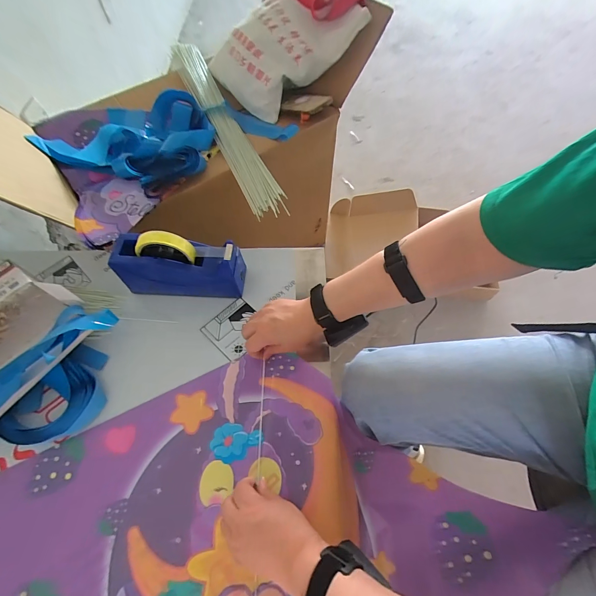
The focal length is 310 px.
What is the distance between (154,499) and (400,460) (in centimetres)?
36.2

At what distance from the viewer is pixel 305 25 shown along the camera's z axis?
0.658 metres

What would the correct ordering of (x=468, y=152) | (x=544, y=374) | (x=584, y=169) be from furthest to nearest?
(x=468, y=152) → (x=544, y=374) → (x=584, y=169)

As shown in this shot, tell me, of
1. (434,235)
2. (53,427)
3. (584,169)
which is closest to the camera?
(584,169)

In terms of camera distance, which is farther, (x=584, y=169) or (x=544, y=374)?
(x=544, y=374)

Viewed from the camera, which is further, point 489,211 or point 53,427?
point 53,427

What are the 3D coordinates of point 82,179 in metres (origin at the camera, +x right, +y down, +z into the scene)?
(-0.469, -0.258, 0.677)

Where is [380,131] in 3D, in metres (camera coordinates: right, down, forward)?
(0.376, -0.756, 1.417)

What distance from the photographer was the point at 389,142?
140.5cm

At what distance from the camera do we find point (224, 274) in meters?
0.507

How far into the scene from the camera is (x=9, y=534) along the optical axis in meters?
0.406

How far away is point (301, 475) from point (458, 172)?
139.3 centimetres

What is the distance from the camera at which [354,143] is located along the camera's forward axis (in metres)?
1.395

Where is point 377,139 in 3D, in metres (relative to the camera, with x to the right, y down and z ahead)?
(0.359, -0.715, 1.402)

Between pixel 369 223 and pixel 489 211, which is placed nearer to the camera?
pixel 489 211

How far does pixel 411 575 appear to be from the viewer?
0.380 m

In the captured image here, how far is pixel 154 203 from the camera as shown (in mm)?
606

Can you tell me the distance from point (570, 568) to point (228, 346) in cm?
50.2

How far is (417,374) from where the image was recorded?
418 mm

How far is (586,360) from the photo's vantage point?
1.297ft

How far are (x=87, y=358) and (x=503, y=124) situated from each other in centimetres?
179.4

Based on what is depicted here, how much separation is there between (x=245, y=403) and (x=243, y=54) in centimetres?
73.7

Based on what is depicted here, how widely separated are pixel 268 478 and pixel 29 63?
1.628 metres
